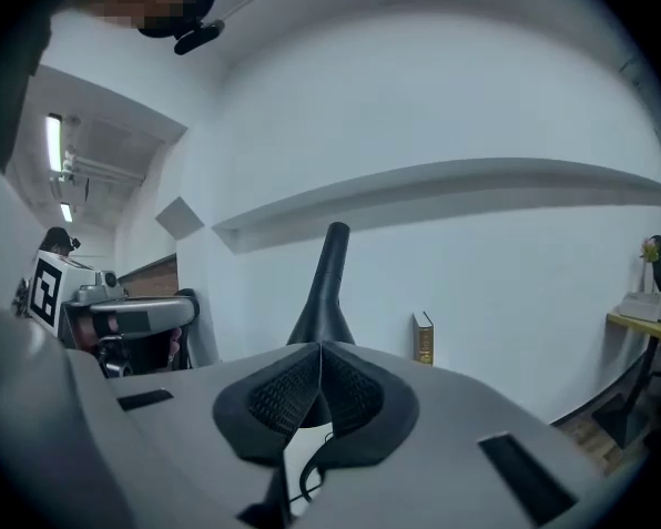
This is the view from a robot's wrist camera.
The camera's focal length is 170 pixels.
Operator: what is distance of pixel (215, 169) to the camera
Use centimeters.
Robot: 78.0 cm.
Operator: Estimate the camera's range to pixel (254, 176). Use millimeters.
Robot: Pixel (254, 176) sits about 675 mm away.
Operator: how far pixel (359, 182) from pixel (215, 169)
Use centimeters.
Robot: Around 84.8 cm, point to point.
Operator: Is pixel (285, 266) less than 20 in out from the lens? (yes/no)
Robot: no
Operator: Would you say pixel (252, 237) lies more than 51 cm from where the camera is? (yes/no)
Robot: yes
